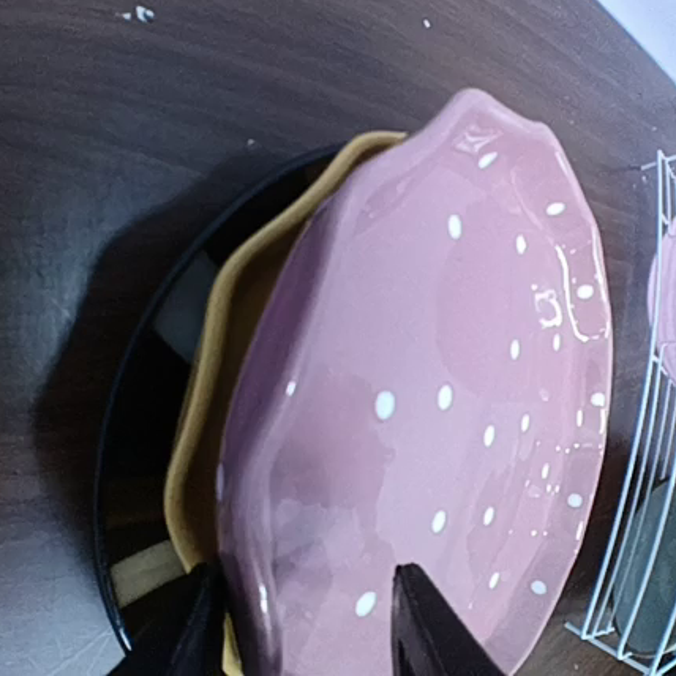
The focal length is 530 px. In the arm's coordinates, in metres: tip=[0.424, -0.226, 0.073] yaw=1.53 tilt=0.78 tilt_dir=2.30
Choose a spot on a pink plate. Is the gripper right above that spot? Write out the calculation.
Pink plate: pixel (420, 400)
Going straight down, the gripper lands at: (269, 565)
Offset right in the image ~ 0.049 m
Offset up in the image ~ 0.033 m
Image right, in the arm's axes = (cos(yaw), sin(yaw)) = (cos(1.53), sin(1.53)) = (0.041, 0.999)
Image up, in the arm's axes = (-sin(yaw), cos(yaw)) = (-0.999, 0.041)
Move = offset right * image right + offset up * image up = 0.049 * (0.041, 0.999) + 0.033 * (-0.999, 0.041) = (-0.031, 0.050) m
Target = tip + move = (0.424, -0.226) + (-0.031, 0.050) = (0.393, -0.176) m
Length of the move = sqrt((-0.031)**2 + 0.050**2) = 0.059 m
Lined up (within 0.02 m)? 0.059 >= 0.02, so no
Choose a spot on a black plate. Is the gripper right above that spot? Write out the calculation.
Black plate: pixel (150, 383)
Going straight down, the gripper lands at: (269, 565)
Offset right in the image ~ -0.018 m
Offset up in the image ~ 0.038 m
Image right, in the arm's axes = (cos(yaw), sin(yaw)) = (cos(1.53), sin(1.53)) = (0.041, 0.999)
Image up, in the arm's axes = (-sin(yaw), cos(yaw)) = (-0.999, 0.041)
Move = offset right * image right + offset up * image up = -0.018 * (0.041, 0.999) + 0.038 * (-0.999, 0.041) = (-0.039, -0.016) m
Target = tip + move = (0.424, -0.226) + (-0.039, -0.016) = (0.385, -0.242) m
Length of the move = sqrt((-0.039)**2 + (-0.016)**2) = 0.042 m
Lined up (within 0.02 m)? 0.042 >= 0.02, so no
